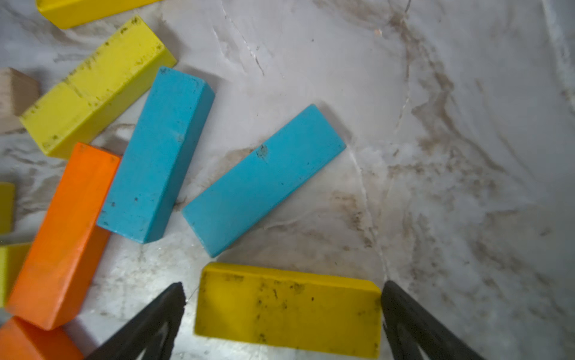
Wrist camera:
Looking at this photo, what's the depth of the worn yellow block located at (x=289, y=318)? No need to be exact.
approximately 9 centimeters

